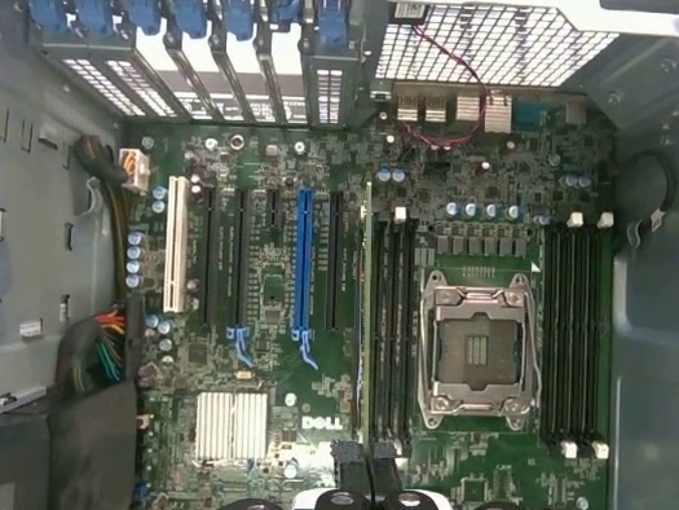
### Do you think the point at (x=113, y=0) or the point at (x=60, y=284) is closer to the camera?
point at (x=113, y=0)

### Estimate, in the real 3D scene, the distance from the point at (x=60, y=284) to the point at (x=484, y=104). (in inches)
10.5

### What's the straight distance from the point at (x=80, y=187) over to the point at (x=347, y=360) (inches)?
7.6

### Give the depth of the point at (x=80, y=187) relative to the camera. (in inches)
11.4

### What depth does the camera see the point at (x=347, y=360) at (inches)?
13.2

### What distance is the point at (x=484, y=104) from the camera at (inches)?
12.6

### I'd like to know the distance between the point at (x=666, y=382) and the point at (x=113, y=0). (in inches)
13.7

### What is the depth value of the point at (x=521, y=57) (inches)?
10.8

